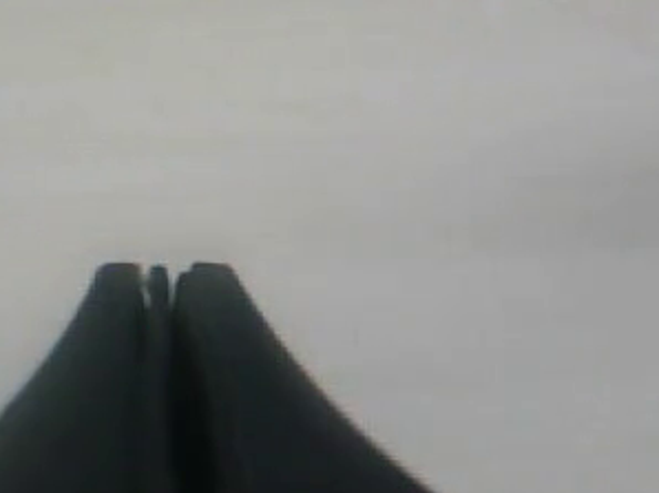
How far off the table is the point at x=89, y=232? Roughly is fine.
about 0 millimetres
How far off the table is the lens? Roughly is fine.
about 271 millimetres
